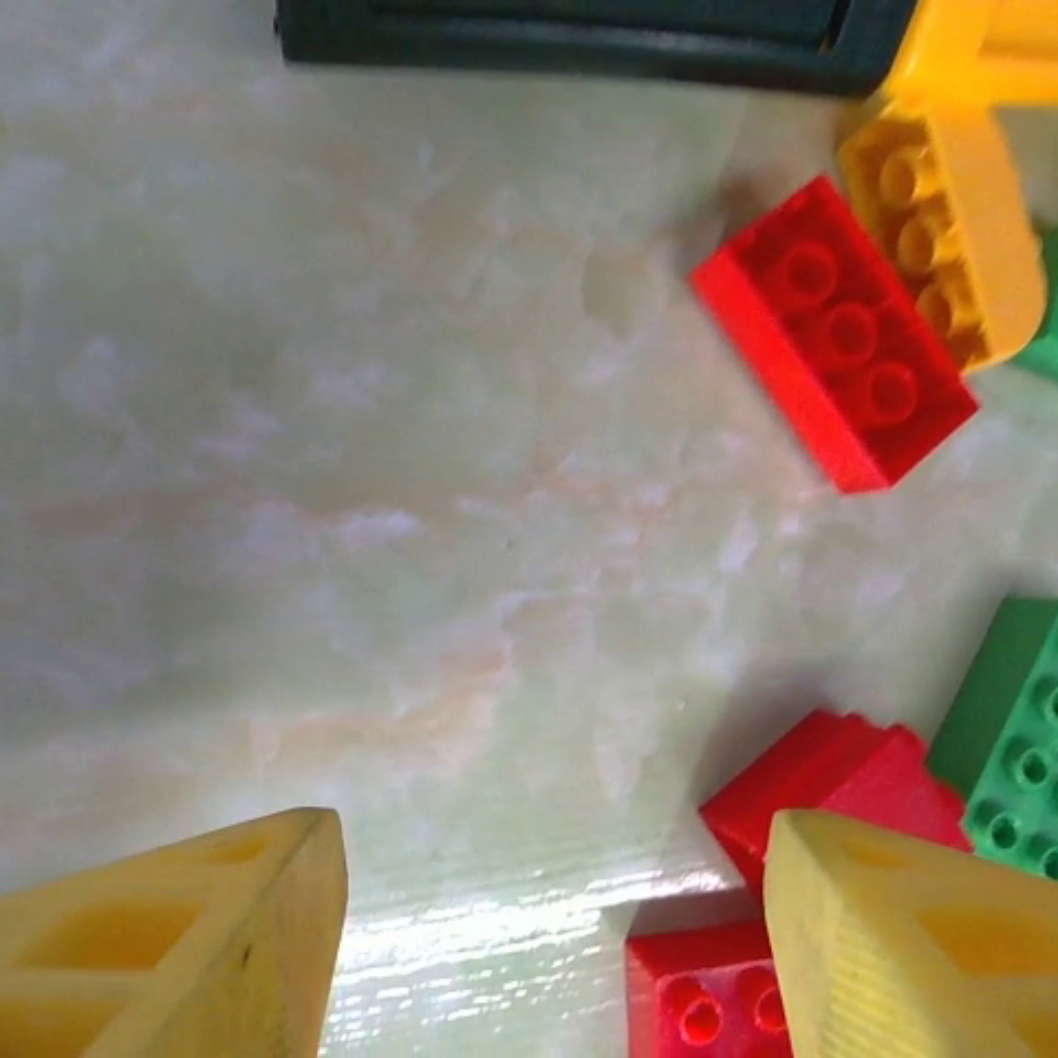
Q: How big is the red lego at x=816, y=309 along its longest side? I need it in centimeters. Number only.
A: 6
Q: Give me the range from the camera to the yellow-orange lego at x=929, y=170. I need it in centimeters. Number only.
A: 19
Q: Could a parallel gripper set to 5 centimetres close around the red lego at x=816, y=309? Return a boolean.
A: True
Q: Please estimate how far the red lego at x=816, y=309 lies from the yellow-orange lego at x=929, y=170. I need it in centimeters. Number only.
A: 4
